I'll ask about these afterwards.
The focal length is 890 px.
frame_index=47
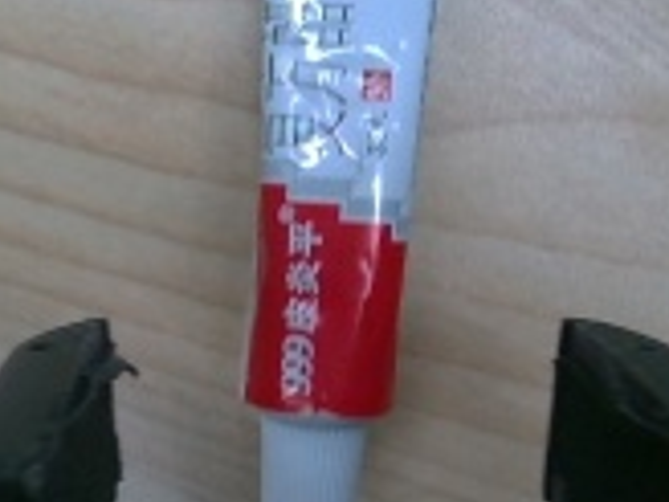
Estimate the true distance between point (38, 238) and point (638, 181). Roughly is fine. ~9 cm
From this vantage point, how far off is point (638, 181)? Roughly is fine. Maybe 13 cm.
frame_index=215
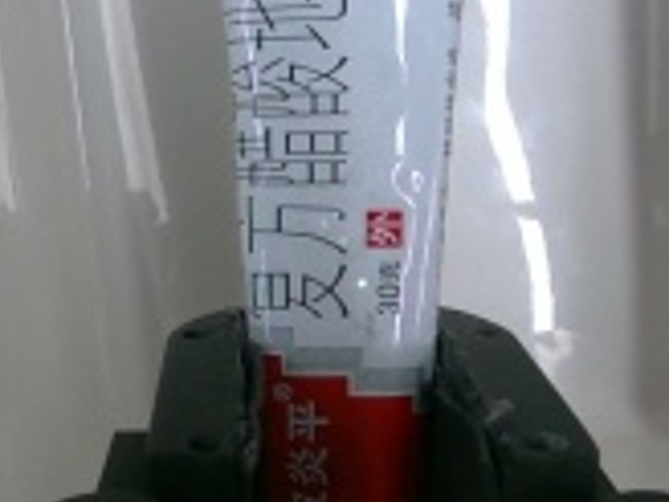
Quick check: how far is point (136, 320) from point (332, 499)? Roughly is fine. About 13 cm apart.
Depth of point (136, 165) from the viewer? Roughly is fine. About 21 cm from the camera.
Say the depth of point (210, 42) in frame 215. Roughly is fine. Approximately 21 cm.
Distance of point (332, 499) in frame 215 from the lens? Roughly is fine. Close to 9 cm.
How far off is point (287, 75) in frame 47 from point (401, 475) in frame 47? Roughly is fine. That's roughly 6 cm.
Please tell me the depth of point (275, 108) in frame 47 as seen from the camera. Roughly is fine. About 11 cm.
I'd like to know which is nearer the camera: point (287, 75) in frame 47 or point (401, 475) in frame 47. Point (287, 75) in frame 47 is closer.
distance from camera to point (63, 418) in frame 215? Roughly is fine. Close to 21 cm.
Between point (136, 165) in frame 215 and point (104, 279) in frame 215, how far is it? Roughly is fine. About 3 cm apart.
